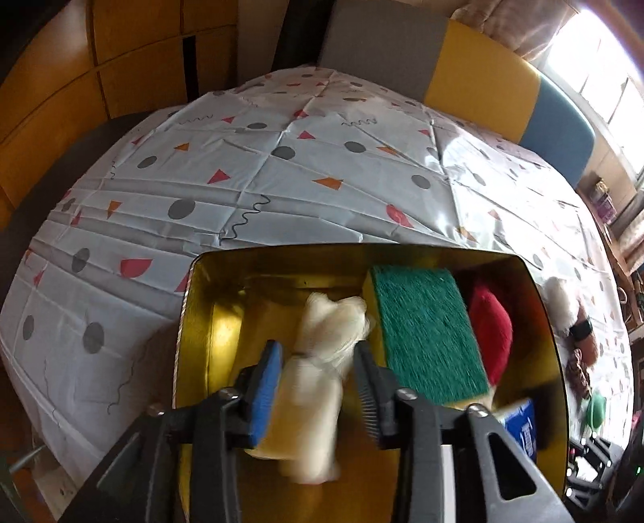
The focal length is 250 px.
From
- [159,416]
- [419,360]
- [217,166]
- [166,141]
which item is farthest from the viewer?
[166,141]

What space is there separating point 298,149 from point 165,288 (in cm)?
22.5

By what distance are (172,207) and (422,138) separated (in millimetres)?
395

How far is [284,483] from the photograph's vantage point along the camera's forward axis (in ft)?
0.388

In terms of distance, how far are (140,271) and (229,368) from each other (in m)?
0.120

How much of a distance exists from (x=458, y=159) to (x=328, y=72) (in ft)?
1.459

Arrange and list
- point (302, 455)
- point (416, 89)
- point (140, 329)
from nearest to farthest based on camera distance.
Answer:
point (302, 455) < point (140, 329) < point (416, 89)

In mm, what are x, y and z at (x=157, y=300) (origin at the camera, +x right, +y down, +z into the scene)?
(-127, 16, 168)

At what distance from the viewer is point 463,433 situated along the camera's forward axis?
0.060 meters

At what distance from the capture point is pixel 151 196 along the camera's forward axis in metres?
0.222

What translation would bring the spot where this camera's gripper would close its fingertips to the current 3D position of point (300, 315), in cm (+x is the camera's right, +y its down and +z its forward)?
(-1.1, -1.0, 4.4)

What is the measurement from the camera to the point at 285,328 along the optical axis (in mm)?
170

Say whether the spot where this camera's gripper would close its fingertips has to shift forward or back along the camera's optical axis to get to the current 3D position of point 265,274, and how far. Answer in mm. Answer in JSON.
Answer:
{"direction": "forward", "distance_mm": 40}

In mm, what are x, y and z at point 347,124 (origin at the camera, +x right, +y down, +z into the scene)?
(48, -242, 326)

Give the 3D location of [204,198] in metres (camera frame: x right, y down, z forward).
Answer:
(-0.116, -0.085, 0.225)

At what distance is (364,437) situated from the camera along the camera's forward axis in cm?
13.8

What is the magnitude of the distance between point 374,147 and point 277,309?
267 mm

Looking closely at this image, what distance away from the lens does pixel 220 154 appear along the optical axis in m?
0.265

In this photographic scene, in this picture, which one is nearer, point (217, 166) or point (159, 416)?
point (159, 416)

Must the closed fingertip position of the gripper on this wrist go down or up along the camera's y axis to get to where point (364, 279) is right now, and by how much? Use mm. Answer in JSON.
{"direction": "up", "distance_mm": 36}

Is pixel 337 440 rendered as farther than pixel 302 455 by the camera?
Yes

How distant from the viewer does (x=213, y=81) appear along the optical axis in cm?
72.7

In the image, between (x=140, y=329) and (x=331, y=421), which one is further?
(x=140, y=329)

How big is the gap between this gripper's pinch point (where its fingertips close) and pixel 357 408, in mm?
59

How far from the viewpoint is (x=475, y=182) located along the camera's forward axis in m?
0.323

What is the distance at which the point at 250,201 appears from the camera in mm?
227

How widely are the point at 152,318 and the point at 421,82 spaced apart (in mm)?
893
